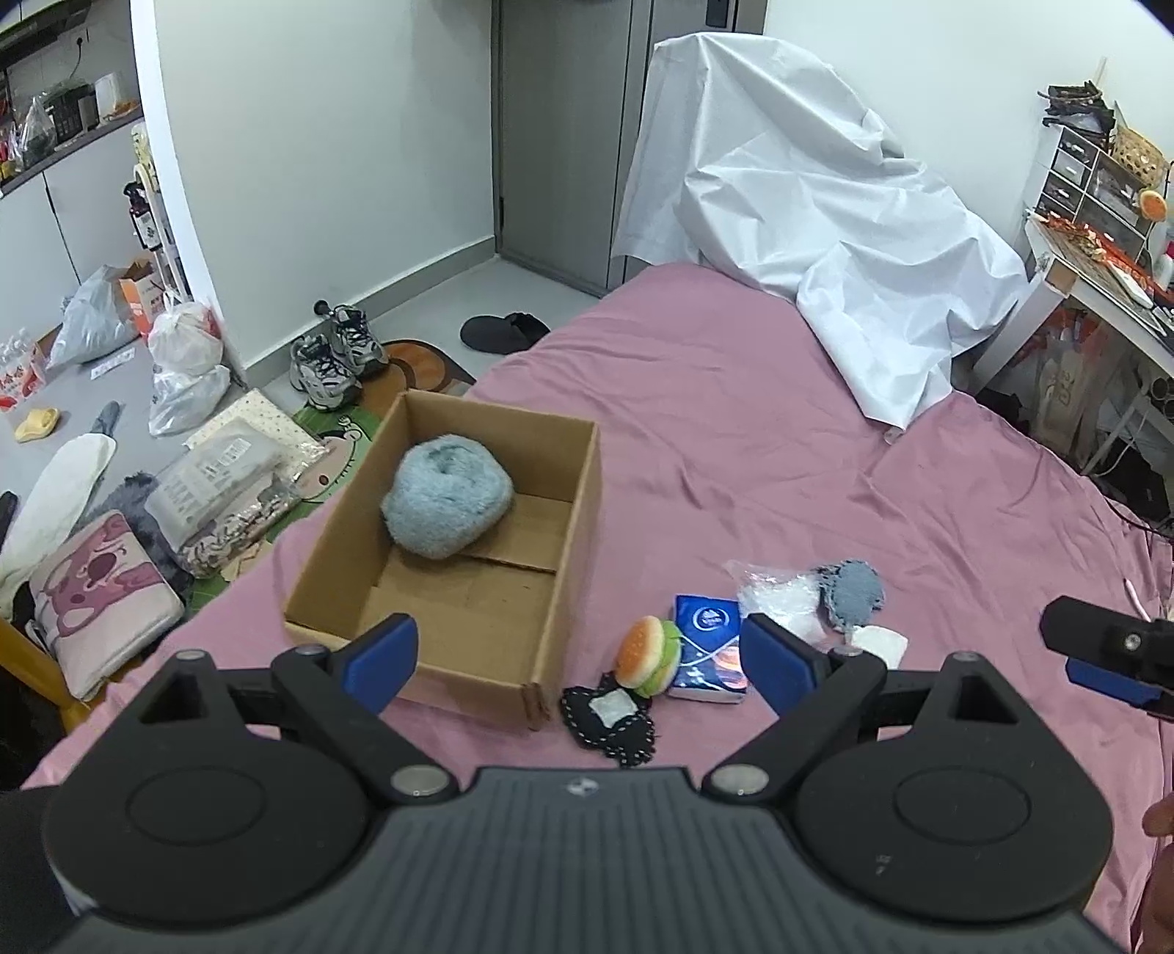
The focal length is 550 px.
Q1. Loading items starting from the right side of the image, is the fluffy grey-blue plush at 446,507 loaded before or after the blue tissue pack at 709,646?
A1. after

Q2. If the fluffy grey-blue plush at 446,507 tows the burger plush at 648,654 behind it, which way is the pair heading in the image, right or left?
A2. left

